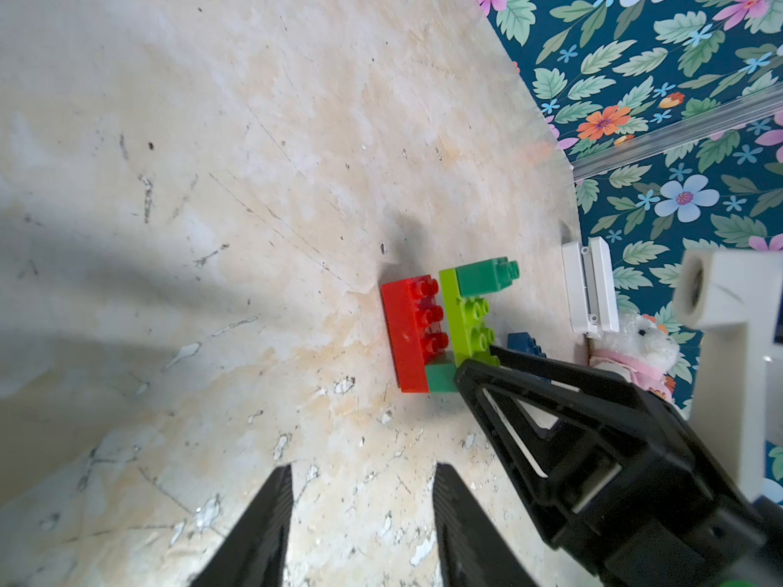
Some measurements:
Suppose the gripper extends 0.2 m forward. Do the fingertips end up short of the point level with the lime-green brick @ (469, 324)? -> no
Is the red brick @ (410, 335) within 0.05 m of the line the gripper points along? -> yes
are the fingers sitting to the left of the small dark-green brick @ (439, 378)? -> yes
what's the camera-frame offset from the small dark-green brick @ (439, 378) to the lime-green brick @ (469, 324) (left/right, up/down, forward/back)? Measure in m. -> 0.013 to the right, 0.030 up, 0.014 back
